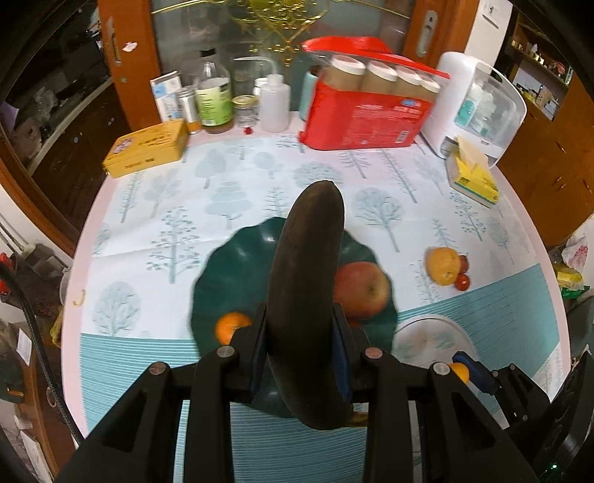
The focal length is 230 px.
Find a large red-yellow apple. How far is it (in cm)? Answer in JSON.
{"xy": [362, 287], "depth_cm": 22.5}
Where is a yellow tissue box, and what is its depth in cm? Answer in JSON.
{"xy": [157, 145], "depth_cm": 34.6}
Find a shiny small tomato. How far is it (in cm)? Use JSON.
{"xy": [463, 282], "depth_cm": 28.1}
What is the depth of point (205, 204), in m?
0.338
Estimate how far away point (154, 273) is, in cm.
27.6
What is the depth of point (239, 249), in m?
0.283
